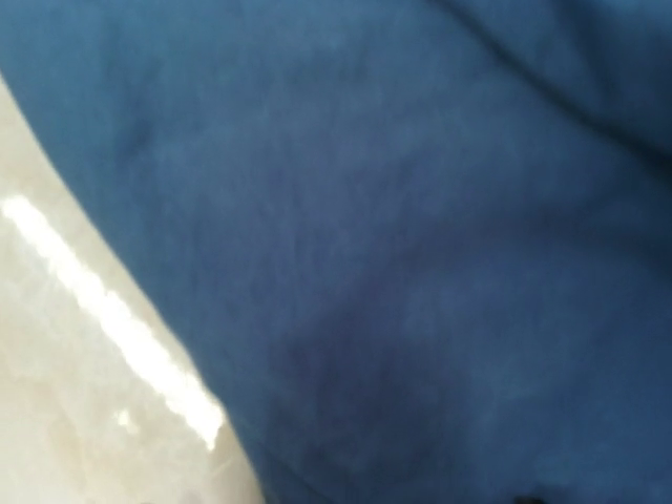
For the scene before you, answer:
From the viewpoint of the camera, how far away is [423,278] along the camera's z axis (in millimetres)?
106

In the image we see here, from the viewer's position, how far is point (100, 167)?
11.1 centimetres

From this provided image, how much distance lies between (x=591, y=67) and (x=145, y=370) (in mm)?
117

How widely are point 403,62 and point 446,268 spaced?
0.043 metres

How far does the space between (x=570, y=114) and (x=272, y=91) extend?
63 millimetres

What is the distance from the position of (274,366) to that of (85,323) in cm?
4.8

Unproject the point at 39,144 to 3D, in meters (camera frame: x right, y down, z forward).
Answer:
(-0.071, -0.026, 0.120)

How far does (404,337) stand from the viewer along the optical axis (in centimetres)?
10.5

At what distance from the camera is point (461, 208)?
10.7cm

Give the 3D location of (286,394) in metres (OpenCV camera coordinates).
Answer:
(-0.009, 0.029, 0.106)

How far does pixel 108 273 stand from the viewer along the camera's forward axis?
0.118 metres

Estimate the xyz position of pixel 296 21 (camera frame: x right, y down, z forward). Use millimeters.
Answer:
(-7, -48, 107)

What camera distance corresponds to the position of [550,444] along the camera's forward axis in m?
0.102

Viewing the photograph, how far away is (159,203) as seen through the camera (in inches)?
4.30

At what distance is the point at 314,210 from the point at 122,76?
52mm

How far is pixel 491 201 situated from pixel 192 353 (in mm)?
71

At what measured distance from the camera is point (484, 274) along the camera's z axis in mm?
105

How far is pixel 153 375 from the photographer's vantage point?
0.379 feet
